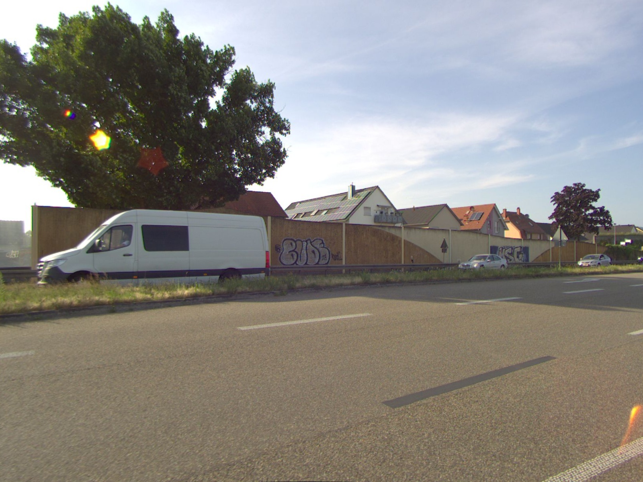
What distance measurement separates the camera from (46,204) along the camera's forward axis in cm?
1803

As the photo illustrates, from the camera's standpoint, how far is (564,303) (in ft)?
33.3

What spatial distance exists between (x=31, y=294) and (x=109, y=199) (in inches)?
599

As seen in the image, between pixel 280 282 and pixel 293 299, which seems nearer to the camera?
pixel 293 299

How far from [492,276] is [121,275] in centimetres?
1514

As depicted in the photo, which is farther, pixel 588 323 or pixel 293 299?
pixel 293 299

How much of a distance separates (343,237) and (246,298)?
18.9 m

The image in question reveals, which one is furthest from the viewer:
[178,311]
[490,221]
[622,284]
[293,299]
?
[490,221]

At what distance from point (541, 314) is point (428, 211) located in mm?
60726

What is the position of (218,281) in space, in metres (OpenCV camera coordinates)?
(-2.93, 1.10, 11.19)

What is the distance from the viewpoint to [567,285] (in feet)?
48.8

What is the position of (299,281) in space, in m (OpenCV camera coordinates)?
(-0.67, 1.19, 12.12)

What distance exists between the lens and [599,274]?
21.4m

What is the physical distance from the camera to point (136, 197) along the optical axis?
2355 cm

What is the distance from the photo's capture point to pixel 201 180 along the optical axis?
2495 centimetres

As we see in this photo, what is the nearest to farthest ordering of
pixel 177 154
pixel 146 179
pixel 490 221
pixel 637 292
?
pixel 637 292 < pixel 146 179 < pixel 177 154 < pixel 490 221

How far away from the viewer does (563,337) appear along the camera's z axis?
21.3 feet

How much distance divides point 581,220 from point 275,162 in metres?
51.6

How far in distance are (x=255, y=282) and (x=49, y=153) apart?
14058 mm

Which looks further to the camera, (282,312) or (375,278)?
(375,278)

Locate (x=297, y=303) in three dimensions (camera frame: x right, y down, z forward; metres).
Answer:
(-0.57, 1.40, 9.17)

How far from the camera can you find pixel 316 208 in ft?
214

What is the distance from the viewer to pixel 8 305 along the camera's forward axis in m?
7.15
